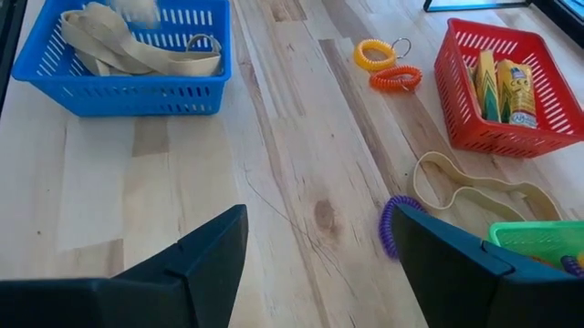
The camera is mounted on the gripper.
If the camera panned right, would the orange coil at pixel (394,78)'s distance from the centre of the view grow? no
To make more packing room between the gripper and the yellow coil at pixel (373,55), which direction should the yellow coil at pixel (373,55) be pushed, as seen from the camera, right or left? right
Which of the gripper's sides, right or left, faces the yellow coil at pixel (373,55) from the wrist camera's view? right
